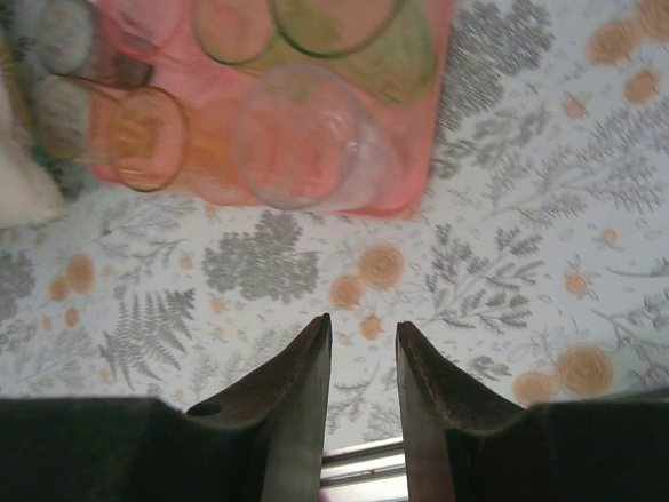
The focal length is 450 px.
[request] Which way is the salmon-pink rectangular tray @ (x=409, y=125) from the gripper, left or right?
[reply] I'd say right.
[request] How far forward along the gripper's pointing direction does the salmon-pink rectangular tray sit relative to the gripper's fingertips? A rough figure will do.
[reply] About 10 inches, forward only.
